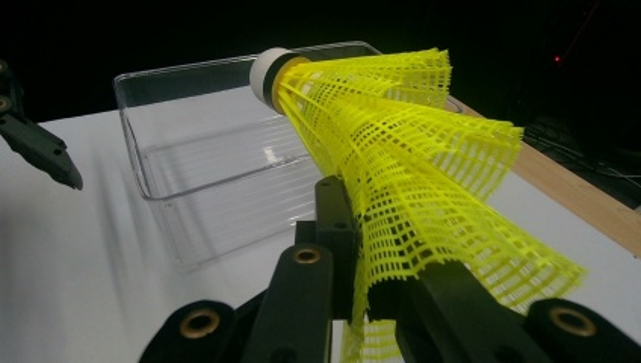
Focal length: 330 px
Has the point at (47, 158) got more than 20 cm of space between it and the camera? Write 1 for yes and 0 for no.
0

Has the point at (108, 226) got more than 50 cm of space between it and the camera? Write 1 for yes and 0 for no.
0

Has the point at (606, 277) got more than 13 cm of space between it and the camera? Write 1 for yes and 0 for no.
1

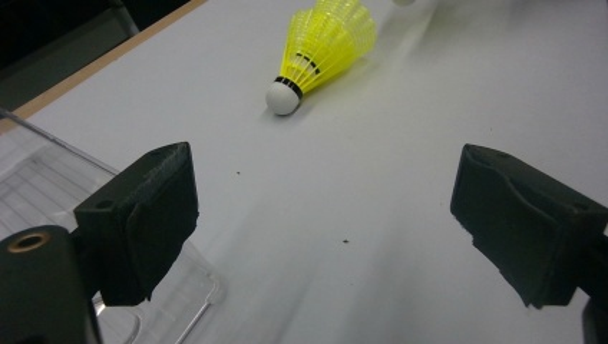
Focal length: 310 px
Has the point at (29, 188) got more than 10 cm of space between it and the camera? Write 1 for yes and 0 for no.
1

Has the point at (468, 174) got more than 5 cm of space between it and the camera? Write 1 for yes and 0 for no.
1

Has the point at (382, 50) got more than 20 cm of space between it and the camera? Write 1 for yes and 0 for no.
1

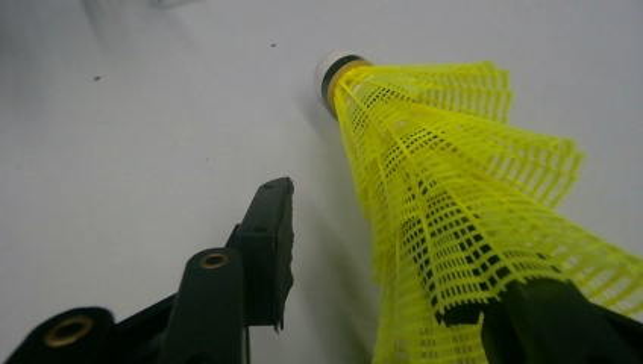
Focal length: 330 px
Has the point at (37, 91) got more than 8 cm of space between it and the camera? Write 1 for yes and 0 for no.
1

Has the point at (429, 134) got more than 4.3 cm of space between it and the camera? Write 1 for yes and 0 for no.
1

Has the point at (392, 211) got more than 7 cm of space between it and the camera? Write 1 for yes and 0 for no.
1

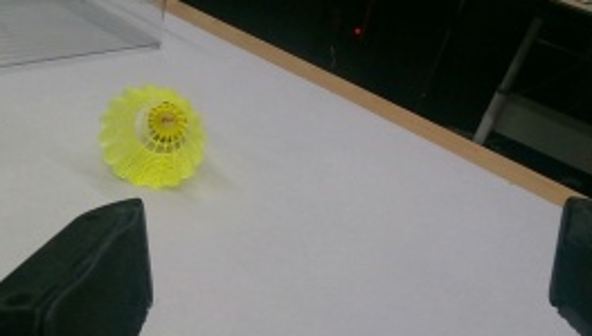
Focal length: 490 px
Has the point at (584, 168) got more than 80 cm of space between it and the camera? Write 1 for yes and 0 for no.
1

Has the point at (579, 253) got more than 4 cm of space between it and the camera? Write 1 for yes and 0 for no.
1

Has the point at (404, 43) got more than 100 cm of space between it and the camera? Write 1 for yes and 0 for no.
1

